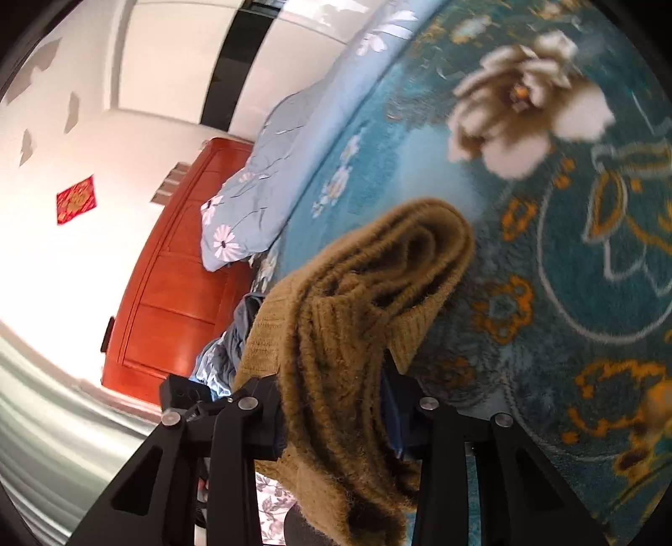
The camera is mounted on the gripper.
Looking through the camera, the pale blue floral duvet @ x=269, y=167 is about ninety-six centimetres away.
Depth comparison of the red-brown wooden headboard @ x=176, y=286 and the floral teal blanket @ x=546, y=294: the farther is the red-brown wooden headboard.
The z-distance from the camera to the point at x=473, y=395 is eleven centimetres.
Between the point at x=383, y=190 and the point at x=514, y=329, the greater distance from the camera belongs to the point at x=383, y=190.
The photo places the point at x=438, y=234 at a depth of twelve centimetres.
